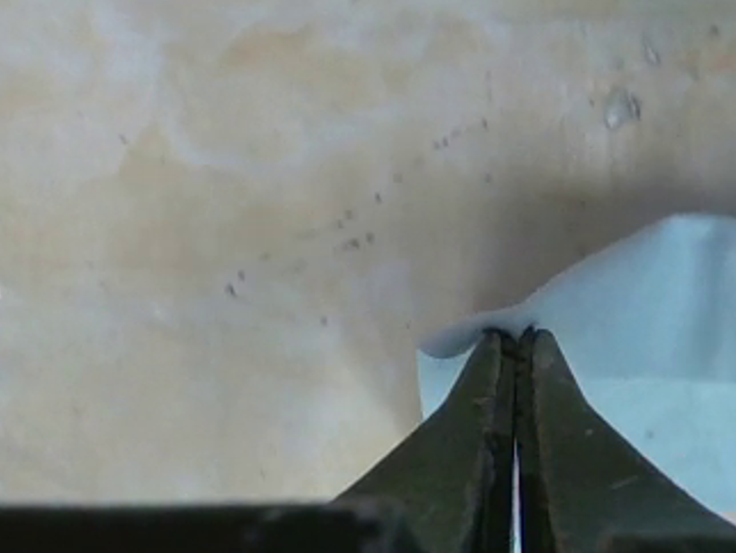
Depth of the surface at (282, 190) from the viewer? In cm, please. approximately 19.9cm
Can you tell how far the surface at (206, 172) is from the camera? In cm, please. approximately 19.7cm
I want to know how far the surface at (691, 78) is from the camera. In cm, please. approximately 20.1cm
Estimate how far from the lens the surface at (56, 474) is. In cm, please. approximately 20.7cm
